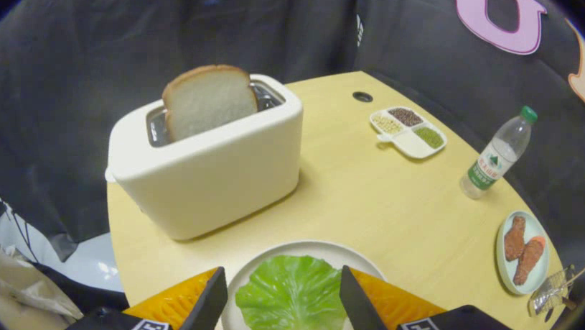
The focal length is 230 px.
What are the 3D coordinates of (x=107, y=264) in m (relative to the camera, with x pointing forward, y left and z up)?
(0.824, 0.966, -0.565)

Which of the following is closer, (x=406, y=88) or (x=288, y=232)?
(x=288, y=232)

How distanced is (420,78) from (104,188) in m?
1.282

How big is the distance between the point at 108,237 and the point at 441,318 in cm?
143.5

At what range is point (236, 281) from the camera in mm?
230

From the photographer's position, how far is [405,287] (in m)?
0.250

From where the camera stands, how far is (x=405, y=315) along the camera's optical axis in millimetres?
74

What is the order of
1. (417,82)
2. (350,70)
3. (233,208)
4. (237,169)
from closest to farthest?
1. (237,169)
2. (233,208)
3. (417,82)
4. (350,70)

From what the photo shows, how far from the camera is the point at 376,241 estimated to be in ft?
0.994

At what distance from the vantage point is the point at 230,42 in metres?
0.634

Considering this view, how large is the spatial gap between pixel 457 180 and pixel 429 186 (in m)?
0.084

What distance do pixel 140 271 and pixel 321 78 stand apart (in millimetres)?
688

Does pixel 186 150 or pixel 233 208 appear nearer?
pixel 186 150

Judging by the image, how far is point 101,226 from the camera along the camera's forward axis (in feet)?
2.947

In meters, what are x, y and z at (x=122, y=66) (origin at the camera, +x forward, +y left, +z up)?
(0.510, 0.508, 0.355)

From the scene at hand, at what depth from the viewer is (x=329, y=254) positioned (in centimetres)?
26.2

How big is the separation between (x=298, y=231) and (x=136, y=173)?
0.738 ft

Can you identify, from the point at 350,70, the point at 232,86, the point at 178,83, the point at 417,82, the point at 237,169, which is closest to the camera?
the point at 178,83

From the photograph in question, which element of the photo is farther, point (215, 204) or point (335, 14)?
point (335, 14)

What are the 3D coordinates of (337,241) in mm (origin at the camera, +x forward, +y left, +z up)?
(304, -62, -121)

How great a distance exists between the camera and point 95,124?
0.587m

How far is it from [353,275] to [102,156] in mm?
949

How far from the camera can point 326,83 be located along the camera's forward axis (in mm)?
632
